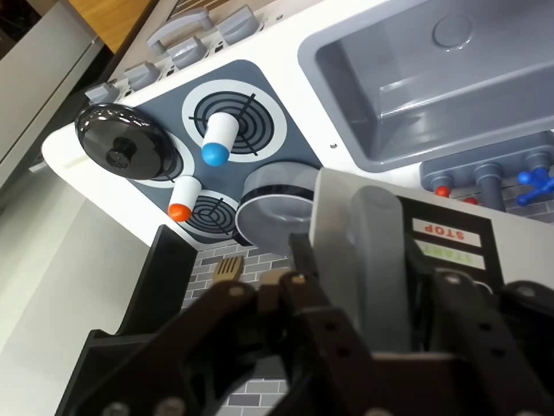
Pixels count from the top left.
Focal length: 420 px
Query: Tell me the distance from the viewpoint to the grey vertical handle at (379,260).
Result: Depth: 153 mm.
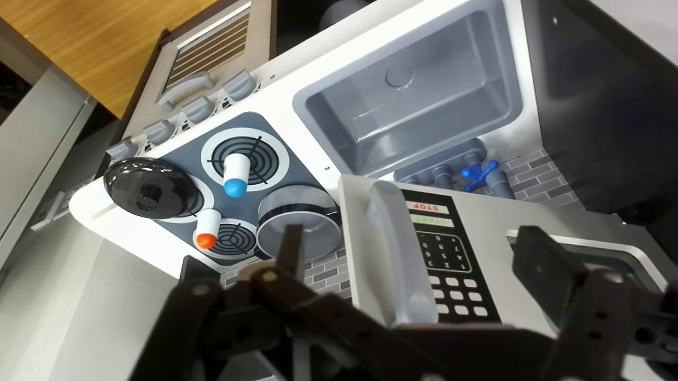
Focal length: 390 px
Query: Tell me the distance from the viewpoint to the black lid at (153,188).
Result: Depth: 539 mm.
